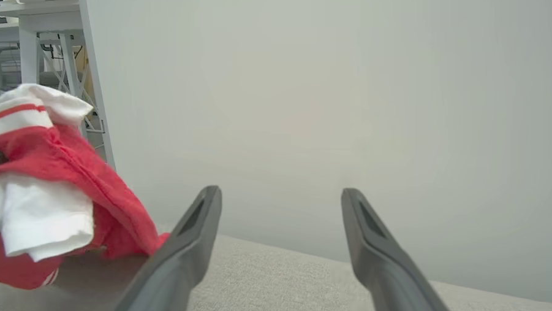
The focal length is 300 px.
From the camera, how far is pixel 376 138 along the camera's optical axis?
517mm

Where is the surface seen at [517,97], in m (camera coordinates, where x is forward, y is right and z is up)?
(0.427, 0.341, 0.082)

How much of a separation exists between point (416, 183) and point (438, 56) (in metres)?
0.202

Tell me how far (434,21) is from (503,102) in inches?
6.00

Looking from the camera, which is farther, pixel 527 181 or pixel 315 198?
pixel 315 198

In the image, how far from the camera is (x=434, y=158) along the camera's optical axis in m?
0.491

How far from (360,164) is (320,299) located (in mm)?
281

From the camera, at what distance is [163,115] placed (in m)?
0.681

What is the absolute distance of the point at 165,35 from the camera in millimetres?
622

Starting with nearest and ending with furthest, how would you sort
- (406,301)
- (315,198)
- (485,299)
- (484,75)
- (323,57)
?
(406,301), (485,299), (484,75), (323,57), (315,198)

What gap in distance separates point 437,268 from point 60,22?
1240mm

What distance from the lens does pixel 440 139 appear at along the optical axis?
48.0 cm

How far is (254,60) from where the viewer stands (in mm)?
563

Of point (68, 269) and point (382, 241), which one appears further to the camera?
point (68, 269)

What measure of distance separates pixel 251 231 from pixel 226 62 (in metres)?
0.362

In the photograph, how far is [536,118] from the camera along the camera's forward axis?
0.425 meters

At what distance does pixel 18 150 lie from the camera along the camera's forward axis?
0.182 m

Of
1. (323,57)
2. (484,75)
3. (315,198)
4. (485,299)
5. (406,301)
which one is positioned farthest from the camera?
(315,198)

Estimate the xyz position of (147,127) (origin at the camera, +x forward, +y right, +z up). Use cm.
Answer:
(71.1, -30.5, 6.5)

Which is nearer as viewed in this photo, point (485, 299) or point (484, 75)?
point (485, 299)

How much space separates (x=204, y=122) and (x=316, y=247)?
0.352 metres

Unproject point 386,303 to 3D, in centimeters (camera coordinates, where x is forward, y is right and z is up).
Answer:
(6.8, 2.6, -3.4)

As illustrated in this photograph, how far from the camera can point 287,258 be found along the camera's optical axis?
1.309ft
